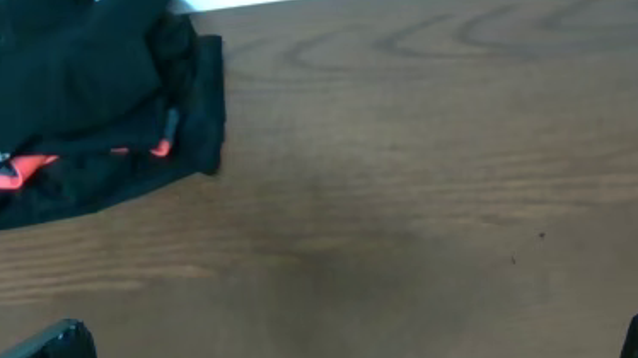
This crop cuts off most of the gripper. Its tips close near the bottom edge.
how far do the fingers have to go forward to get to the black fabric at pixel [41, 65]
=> approx. 35.3 cm
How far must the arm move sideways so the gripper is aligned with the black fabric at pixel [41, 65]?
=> left by 24.4 cm
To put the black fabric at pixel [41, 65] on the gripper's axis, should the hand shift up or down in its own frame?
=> down
